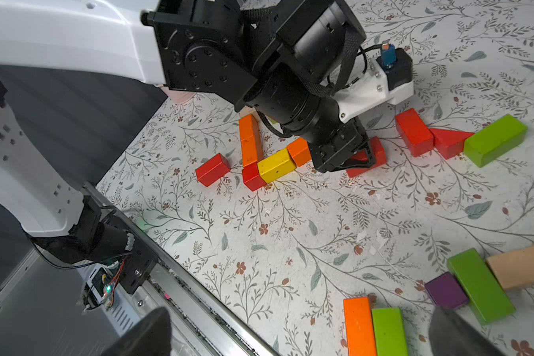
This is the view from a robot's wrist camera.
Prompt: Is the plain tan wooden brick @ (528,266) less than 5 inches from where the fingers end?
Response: no

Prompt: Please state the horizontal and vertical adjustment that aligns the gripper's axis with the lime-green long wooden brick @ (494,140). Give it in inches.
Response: right: 9.1 inches and down: 1.0 inches

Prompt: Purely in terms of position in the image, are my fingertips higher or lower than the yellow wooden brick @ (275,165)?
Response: lower

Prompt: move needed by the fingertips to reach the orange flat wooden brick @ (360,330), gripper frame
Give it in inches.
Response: right: 2.3 inches, down: 7.1 inches and forward: 4.8 inches

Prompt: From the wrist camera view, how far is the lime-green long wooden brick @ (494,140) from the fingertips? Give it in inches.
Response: 13.3 inches

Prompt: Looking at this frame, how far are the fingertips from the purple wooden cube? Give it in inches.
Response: 9.4 inches

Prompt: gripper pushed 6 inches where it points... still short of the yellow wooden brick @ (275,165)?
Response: yes

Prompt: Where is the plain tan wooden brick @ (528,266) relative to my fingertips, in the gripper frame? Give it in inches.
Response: right: 8.5 inches, down: 4.1 inches and forward: 5.2 inches

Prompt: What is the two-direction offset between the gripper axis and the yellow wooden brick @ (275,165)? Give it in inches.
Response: left: 2.0 inches and down: 4.0 inches

